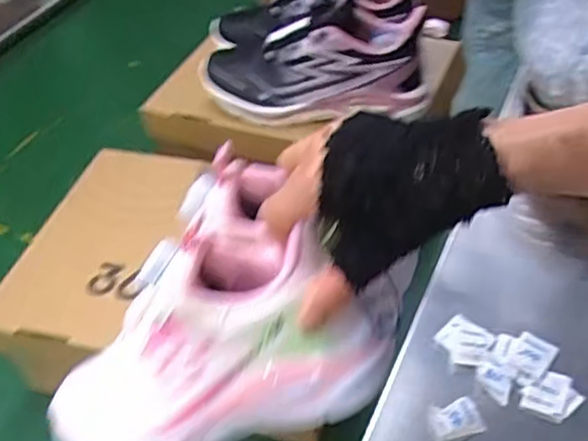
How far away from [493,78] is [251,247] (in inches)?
27.16

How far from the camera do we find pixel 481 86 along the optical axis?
0.964 metres

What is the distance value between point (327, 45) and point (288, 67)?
5.1cm

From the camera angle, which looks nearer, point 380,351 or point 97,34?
point 380,351

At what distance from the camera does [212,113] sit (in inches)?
28.77

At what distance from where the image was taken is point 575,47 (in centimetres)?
63.8

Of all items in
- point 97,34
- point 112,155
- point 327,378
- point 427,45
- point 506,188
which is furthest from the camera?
point 97,34

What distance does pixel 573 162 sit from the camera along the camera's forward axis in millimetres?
320

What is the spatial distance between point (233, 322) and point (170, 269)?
0.049 metres

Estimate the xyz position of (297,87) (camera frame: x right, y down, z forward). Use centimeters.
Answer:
(0.5, -13.8, 68.5)

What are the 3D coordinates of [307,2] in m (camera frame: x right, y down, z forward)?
(0.017, -0.240, 0.724)

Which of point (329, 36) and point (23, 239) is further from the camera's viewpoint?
point (23, 239)

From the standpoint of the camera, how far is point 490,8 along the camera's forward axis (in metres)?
1.090

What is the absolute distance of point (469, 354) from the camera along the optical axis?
0.579m

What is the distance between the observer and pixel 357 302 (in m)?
0.349

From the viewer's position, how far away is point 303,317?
13.23 inches

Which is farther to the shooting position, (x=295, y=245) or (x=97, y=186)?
(x=97, y=186)

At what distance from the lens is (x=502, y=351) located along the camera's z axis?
1.900 feet

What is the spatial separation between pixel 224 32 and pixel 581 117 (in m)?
0.551

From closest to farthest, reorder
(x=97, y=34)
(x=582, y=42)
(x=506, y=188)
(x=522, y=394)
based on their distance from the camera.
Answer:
(x=506, y=188), (x=522, y=394), (x=582, y=42), (x=97, y=34)

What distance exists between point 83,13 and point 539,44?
870 mm

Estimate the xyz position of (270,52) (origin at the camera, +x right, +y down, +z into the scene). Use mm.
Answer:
(-22, -173, 682)

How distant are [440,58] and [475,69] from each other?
0.160 meters
